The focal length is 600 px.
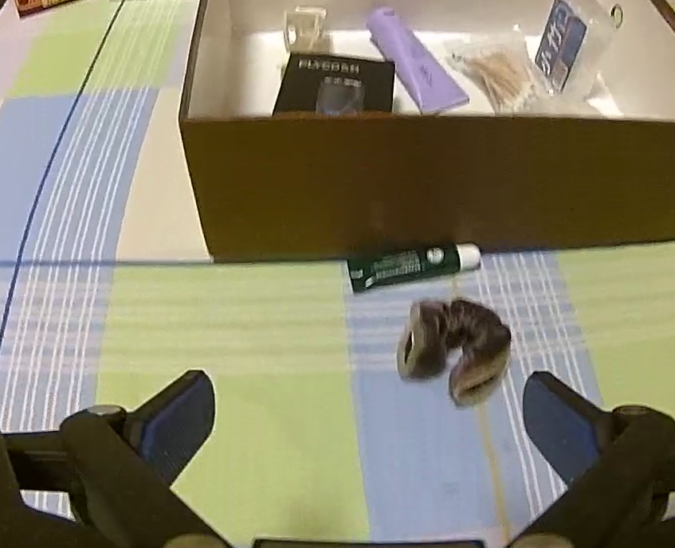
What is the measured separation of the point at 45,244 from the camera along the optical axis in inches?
14.97

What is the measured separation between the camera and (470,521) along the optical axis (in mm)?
294

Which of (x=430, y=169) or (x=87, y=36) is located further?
(x=87, y=36)

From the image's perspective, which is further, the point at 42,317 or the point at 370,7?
the point at 370,7

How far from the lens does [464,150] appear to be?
304mm

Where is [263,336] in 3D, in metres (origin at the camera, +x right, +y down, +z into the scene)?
(-0.044, 0.037, 0.353)

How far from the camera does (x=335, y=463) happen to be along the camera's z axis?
1.023 ft

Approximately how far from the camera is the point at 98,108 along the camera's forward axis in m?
0.454

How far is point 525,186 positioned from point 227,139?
17.1cm

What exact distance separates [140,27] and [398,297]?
371 mm

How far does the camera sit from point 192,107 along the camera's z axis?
0.297 metres

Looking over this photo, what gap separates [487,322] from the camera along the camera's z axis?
0.325 m

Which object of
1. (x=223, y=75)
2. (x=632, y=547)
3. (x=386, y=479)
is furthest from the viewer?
(x=223, y=75)

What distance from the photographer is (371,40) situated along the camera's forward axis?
506 millimetres

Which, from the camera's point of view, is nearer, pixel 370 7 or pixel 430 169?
pixel 430 169

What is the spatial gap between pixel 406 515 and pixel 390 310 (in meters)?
0.127

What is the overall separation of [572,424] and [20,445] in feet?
0.321

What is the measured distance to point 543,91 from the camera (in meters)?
0.436

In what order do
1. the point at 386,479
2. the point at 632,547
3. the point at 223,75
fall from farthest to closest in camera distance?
the point at 223,75 > the point at 386,479 > the point at 632,547

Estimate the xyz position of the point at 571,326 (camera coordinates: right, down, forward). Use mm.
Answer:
(150, 35, 361)

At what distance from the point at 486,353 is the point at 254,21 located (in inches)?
14.28

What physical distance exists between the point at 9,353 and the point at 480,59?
42.0 cm

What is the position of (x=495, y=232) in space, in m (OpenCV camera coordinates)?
(0.101, -0.026, 0.371)
